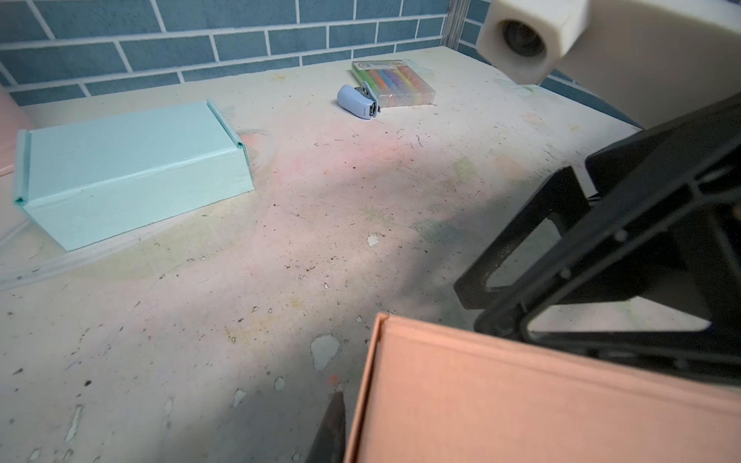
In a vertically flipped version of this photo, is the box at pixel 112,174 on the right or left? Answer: left
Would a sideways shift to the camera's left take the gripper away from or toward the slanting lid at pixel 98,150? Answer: toward
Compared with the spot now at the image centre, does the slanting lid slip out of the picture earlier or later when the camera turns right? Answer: earlier
